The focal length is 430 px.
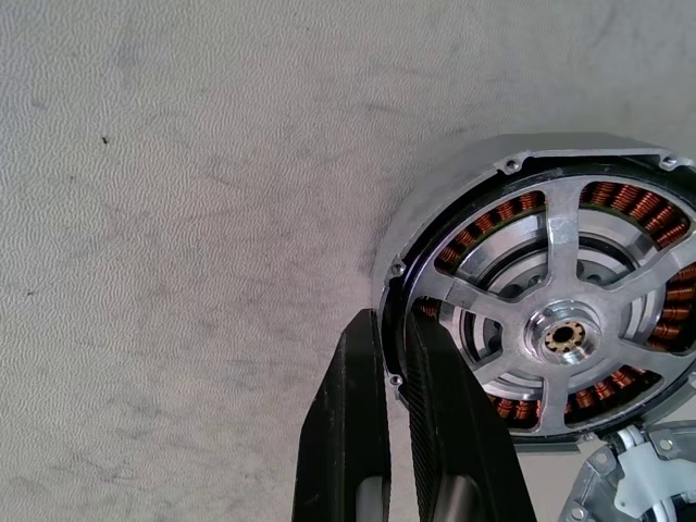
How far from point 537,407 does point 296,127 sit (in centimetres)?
10.1

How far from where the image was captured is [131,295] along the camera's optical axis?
134mm

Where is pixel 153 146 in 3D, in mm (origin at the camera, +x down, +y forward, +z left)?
(-32, 118, 52)

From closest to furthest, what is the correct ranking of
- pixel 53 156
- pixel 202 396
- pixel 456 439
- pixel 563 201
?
1. pixel 456 439
2. pixel 563 201
3. pixel 53 156
4. pixel 202 396

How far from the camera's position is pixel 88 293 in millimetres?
131

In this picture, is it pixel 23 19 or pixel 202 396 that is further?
pixel 202 396

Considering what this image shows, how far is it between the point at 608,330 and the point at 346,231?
0.076 m

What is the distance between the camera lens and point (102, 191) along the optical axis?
0.394ft

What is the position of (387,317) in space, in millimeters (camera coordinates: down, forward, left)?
(13, 101, -10)

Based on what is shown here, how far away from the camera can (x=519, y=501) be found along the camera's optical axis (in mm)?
58

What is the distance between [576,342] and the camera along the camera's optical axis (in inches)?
4.01

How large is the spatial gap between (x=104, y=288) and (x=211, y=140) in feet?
0.186

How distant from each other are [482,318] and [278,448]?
4.29 inches

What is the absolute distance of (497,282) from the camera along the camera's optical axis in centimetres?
9.8

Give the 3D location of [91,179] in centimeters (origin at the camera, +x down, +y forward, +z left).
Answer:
(-2.2, 11.8, 7.0)

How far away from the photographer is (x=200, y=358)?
0.148 meters

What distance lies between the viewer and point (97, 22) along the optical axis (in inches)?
4.16

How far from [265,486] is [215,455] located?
2.8 centimetres

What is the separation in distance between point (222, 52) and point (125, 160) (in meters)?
0.040

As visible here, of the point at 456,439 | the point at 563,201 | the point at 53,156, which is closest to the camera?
the point at 456,439

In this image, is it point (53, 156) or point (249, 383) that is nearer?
point (53, 156)

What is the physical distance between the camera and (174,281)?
0.135 metres

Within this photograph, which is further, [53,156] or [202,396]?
[202,396]
